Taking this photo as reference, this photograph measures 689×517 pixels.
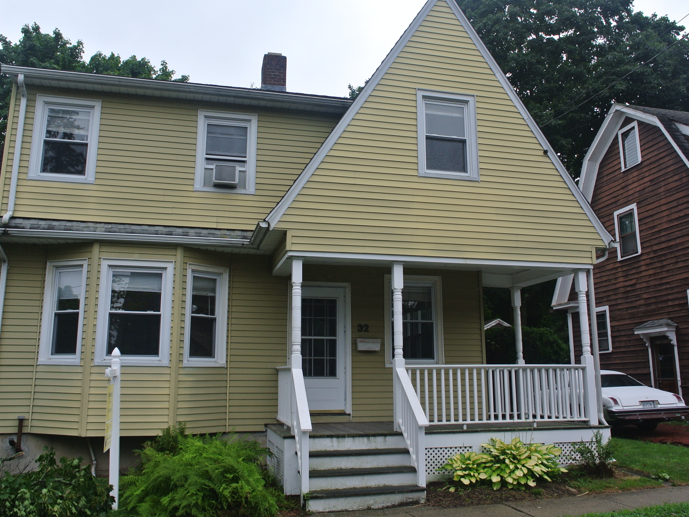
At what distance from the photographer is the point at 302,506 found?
685cm

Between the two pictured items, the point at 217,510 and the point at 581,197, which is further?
the point at 581,197

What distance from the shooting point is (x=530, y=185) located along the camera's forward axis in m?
9.50

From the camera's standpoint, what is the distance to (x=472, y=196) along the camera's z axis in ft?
30.1

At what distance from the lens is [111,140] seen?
993cm

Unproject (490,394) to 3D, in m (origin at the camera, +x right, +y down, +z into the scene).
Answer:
(2.26, 2.10, 8.72)

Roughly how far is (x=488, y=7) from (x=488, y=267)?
76.8 ft

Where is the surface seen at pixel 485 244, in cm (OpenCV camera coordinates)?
(226, -22, 904)

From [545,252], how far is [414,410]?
359 cm

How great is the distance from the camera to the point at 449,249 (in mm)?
8850

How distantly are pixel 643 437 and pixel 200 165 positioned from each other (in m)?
10.8

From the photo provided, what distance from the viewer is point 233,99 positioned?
1034 cm

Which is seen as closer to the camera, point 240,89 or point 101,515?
point 101,515

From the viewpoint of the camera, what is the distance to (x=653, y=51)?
25.3 m

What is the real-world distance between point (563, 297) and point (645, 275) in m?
3.24

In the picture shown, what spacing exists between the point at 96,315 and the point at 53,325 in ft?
2.80

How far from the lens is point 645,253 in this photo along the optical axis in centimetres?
1679

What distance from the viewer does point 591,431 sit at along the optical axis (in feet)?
28.2

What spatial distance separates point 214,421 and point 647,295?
13.3m

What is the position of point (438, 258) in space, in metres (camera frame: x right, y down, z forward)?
(1.46, -0.01, 8.78)

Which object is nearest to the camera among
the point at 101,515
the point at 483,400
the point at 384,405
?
the point at 101,515

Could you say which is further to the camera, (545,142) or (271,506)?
(545,142)

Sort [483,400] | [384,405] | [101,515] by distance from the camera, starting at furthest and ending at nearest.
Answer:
[384,405] > [483,400] > [101,515]
